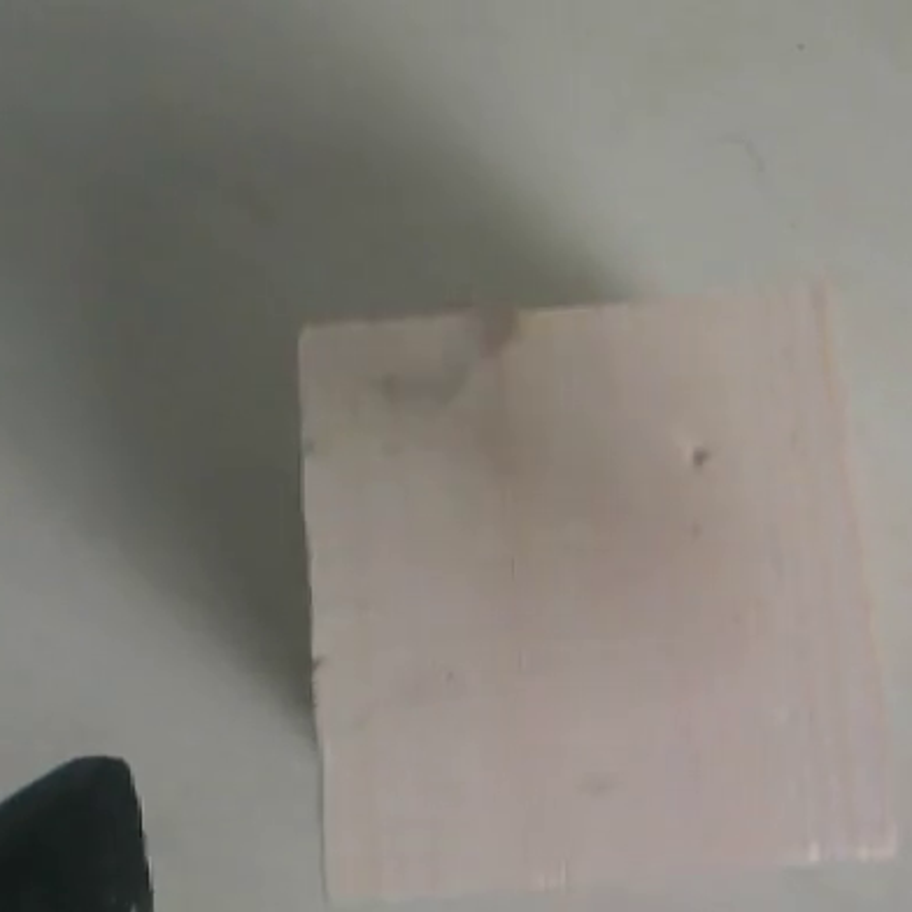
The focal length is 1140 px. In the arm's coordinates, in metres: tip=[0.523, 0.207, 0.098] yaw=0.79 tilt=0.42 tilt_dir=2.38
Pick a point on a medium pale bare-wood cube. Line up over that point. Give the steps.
Medium pale bare-wood cube: pixel (594, 629)
Where the gripper would land: (594, 762)
Gap right in the picture ≈ 0.000 m
Gap up in the picture ≈ 0.020 m
Picture right, in the arm's axes = (cos(yaw), sin(yaw)) = (cos(0.79), sin(0.79)) = (0.704, 0.710)
Picture up, in the arm's axes = (-sin(yaw), cos(yaw)) = (-0.710, 0.704)
Move = gap right * picture right + gap up * picture up = 0.000 * (0.704, 0.710) + 0.020 * (-0.710, 0.704) = (-0.014, 0.014) m
New position = tip + move = (0.523, 0.207) + (-0.014, 0.014) = (0.509, 0.221) m
Distance to move = sqrt((-0.014)^2 + 0.014^2) = 0.01980 m
Lined up before moving (within 0.02 m)? 0.01980 < 0.02, so yes
